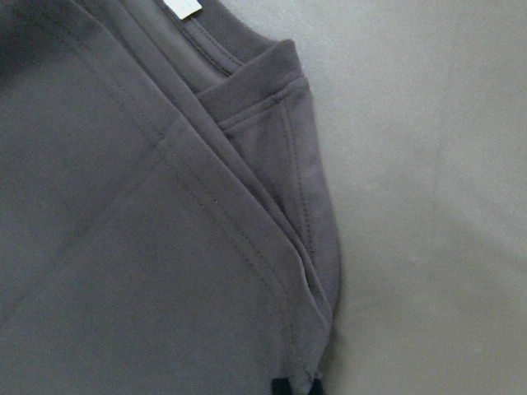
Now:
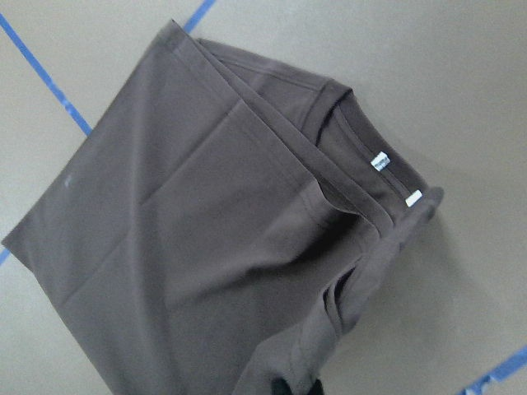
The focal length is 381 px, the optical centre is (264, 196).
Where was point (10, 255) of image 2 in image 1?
out of view
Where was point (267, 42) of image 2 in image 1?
out of view
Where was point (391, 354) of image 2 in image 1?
out of view
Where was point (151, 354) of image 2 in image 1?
out of view
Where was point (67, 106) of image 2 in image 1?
out of view
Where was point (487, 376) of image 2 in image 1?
out of view
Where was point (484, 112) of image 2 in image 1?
out of view
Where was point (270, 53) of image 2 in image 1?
out of view
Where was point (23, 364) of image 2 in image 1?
out of view
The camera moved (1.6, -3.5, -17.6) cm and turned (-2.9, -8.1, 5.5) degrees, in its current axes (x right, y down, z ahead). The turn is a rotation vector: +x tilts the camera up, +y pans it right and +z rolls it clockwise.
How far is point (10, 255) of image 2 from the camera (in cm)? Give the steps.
Match in image 1: out of view, so can't triangulate
Depth ≈ 44.1 cm
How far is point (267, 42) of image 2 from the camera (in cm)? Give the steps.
Match in image 1: out of view, so can't triangulate
Depth ≈ 34.8 cm
